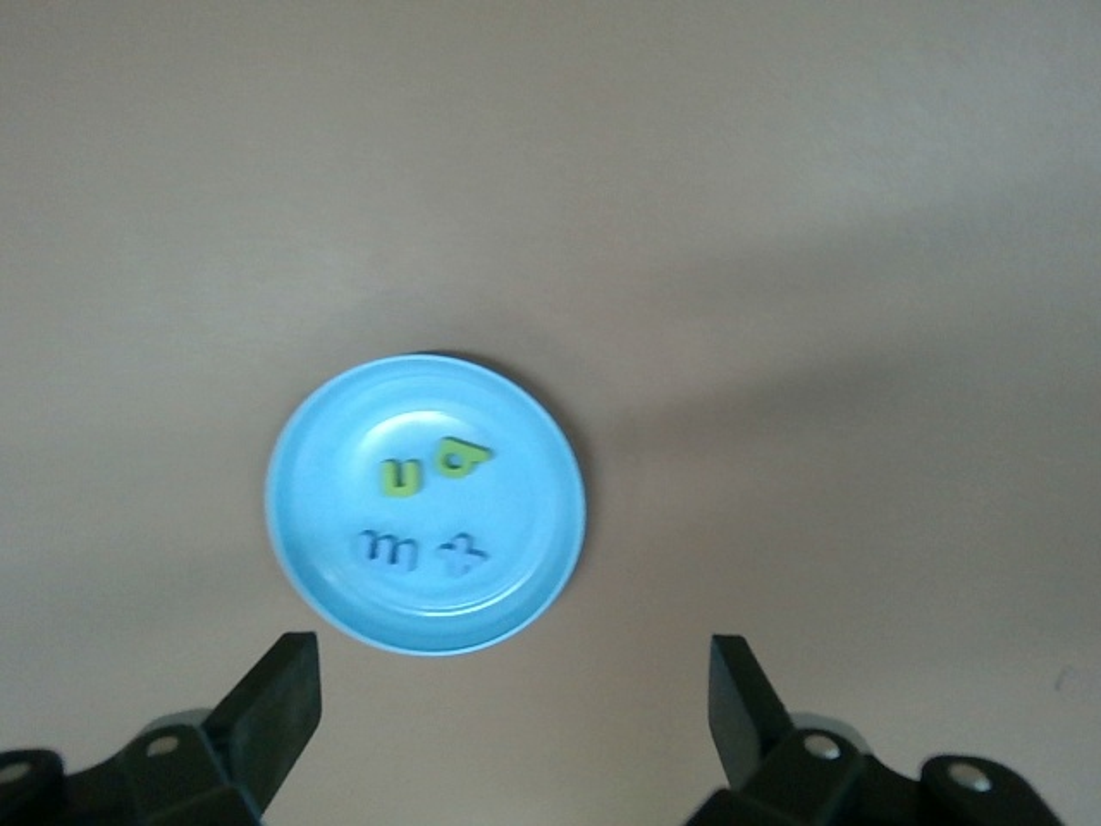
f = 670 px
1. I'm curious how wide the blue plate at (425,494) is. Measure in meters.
about 0.20 meters
